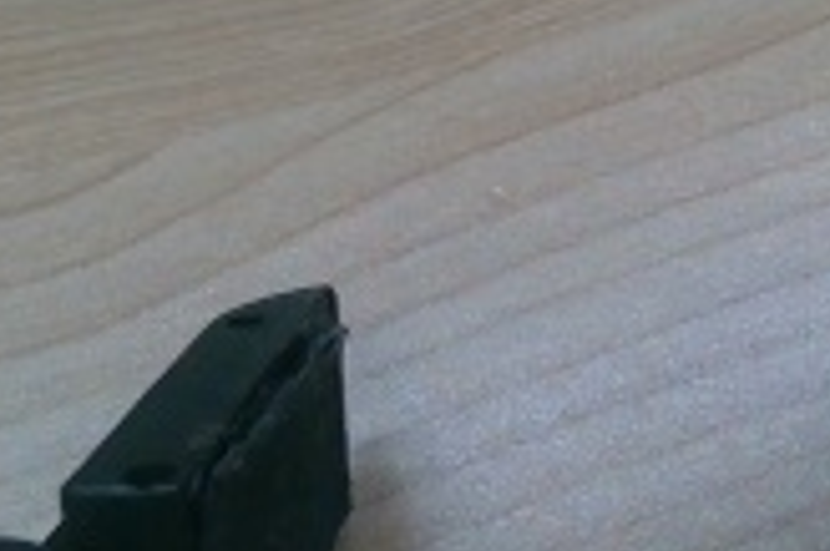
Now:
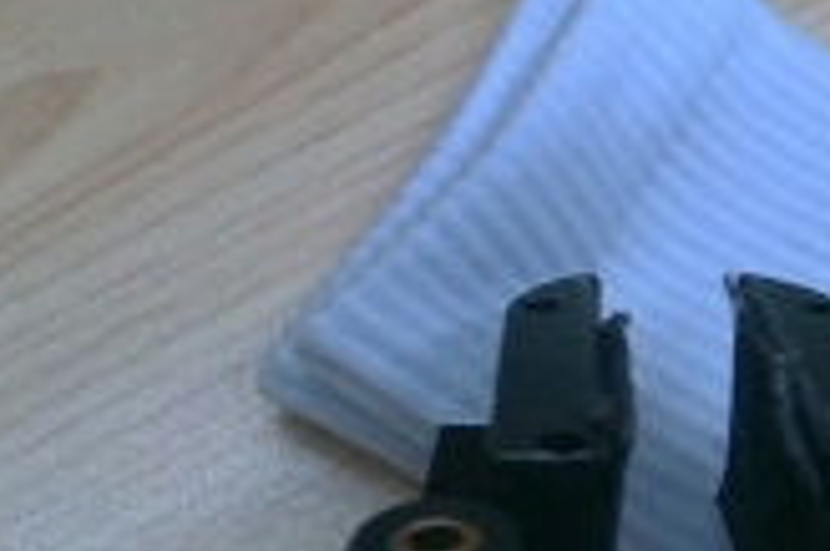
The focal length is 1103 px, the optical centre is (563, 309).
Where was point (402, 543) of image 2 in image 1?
on the gripper
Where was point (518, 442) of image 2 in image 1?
on the gripper
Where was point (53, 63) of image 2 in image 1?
out of view
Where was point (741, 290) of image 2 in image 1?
on the gripper
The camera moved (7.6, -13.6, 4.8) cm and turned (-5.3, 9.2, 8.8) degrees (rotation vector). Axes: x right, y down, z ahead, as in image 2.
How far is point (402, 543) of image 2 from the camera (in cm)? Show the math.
Match in image 1: it moves with the camera, so can't triangulate
Depth by eye ≈ 7.1 cm
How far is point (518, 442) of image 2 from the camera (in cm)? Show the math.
Match in image 1: it moves with the camera, so can't triangulate
Depth by eye ≈ 7.5 cm
